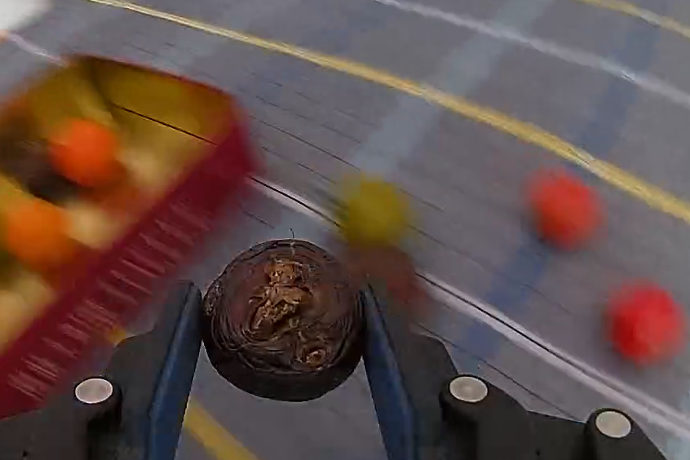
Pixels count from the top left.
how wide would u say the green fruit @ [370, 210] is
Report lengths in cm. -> Around 3.2 centimeters
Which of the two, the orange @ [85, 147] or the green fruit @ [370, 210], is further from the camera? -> The orange
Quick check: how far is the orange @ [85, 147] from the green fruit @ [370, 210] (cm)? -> Around 17.8 centimeters
